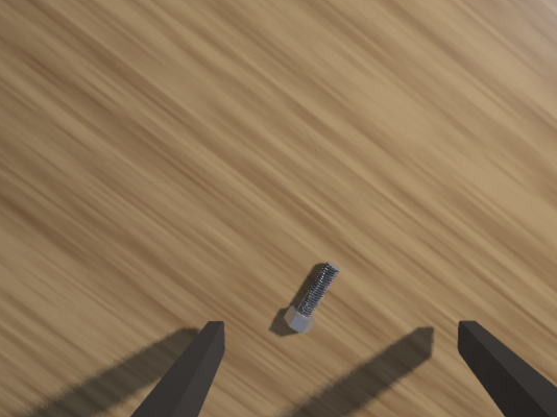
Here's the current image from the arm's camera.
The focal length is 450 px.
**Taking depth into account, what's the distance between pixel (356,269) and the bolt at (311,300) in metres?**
Around 0.020 metres.

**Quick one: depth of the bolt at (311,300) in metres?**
The depth is 0.158 metres.

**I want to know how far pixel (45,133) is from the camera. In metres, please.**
0.165 metres from the camera.

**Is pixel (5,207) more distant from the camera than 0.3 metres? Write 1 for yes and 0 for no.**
0

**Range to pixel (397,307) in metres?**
About 0.163 metres.

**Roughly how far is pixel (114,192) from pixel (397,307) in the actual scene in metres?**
My estimate is 0.111 metres.

